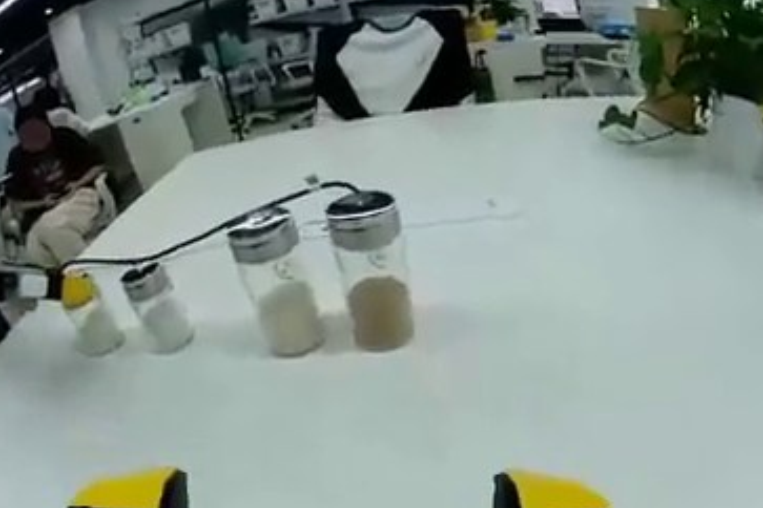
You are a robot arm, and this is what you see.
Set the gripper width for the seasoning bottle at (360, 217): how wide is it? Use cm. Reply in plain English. Measured across, the seasoning bottle at (360, 217) comes to 4.7 centimeters.
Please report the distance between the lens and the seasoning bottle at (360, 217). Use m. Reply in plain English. Looking through the camera, the seasoning bottle at (360, 217) is about 0.312 meters away.
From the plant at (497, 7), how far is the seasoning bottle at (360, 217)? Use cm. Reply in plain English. The direct distance between the plant at (497, 7) and the seasoning bottle at (360, 217) works out to 313.7 centimeters.
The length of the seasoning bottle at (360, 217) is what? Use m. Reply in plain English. The estimate for the length of the seasoning bottle at (360, 217) is 0.130 meters.
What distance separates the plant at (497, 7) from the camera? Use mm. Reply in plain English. The distance between the lens and the plant at (497, 7) is 2564 millimeters.
